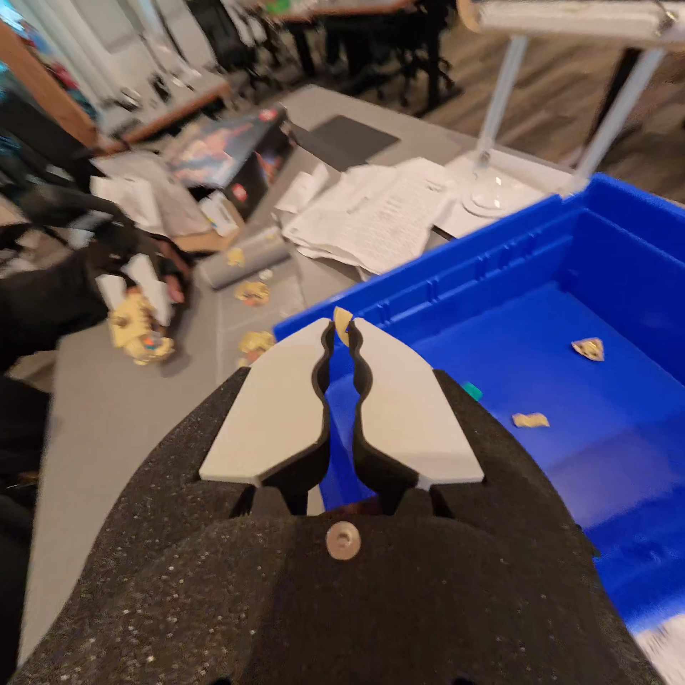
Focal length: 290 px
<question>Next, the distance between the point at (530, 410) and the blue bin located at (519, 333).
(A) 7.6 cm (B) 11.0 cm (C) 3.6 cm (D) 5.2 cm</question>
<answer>(A)</answer>
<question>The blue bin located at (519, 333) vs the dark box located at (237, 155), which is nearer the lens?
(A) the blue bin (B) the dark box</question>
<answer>(A)</answer>
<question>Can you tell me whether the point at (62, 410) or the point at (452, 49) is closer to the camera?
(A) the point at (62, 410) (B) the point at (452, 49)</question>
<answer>(A)</answer>
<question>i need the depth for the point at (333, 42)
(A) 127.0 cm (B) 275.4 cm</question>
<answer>(B)</answer>
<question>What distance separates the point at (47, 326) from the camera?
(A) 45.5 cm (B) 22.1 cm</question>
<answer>(A)</answer>
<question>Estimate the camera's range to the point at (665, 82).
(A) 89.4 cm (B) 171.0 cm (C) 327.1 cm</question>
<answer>(B)</answer>
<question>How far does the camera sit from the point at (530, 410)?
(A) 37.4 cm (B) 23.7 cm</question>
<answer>(B)</answer>
